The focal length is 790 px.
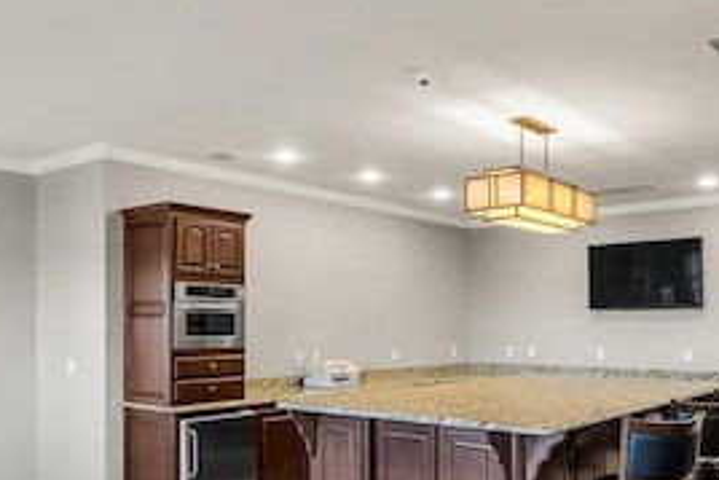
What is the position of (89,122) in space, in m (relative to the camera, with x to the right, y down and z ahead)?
(-1.59, -0.67, 4.89)

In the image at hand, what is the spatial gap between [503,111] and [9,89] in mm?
2603

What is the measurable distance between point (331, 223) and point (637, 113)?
10.5 ft

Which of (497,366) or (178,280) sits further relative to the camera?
(497,366)

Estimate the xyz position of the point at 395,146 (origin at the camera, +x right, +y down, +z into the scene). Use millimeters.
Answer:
(249, -594, 5357)

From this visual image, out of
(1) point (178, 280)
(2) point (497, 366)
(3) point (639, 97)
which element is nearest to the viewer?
(3) point (639, 97)

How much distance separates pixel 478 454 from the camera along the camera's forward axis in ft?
11.3

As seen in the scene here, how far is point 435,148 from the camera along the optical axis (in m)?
5.40

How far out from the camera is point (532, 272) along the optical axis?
27.3 feet

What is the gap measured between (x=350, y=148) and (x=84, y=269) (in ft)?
6.64

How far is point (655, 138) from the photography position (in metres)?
5.05

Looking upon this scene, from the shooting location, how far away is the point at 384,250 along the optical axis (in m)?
7.64

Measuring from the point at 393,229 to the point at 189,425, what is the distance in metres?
3.34

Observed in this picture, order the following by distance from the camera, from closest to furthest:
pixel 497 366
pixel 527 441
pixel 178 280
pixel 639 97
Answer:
pixel 527 441 → pixel 639 97 → pixel 178 280 → pixel 497 366

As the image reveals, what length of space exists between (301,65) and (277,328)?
305 centimetres

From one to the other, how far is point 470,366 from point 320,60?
555cm

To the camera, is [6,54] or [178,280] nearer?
[6,54]

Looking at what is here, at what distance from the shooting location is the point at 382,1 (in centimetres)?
308

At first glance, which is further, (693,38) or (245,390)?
(245,390)

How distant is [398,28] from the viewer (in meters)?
3.35

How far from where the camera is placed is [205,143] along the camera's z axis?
5367 mm

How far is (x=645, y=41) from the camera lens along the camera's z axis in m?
3.43

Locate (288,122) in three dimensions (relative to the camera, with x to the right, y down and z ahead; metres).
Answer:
(-0.41, -0.67, 4.81)
